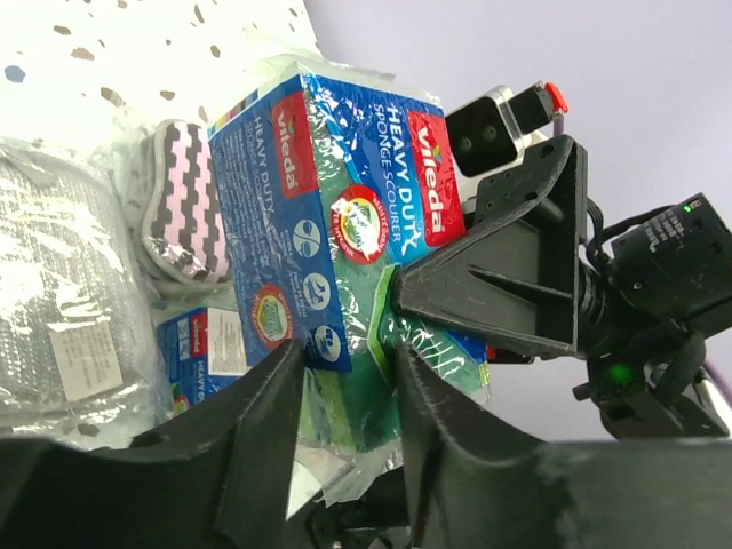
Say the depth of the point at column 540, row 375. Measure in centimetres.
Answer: roughly 68.1 cm
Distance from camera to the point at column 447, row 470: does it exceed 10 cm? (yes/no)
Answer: no
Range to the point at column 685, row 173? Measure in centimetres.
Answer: roughly 55.3 cm
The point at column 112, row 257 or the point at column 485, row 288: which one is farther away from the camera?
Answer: the point at column 112, row 257
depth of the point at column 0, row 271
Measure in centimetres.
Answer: roughly 23.0 cm
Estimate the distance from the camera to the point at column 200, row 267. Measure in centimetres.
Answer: roughly 33.7 cm
